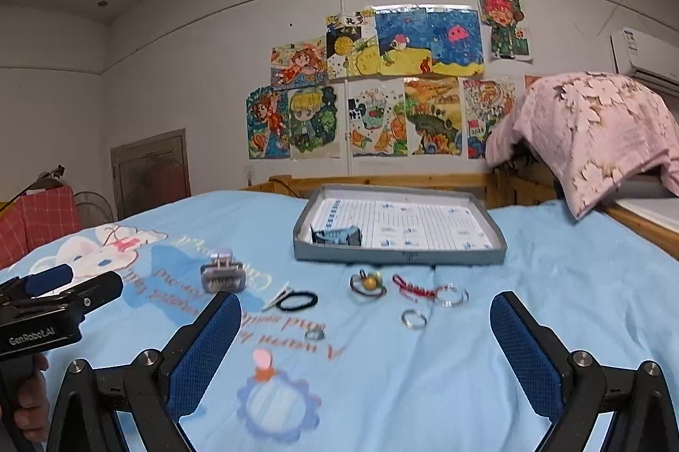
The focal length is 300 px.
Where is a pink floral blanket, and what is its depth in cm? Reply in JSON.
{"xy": [600, 128], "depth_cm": 47.8}
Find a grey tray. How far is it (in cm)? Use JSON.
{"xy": [305, 250], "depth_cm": 46.0}
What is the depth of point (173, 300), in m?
0.304
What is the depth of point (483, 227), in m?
0.560
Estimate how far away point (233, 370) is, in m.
0.221
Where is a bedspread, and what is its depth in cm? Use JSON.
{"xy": [380, 416], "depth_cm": 17.7}
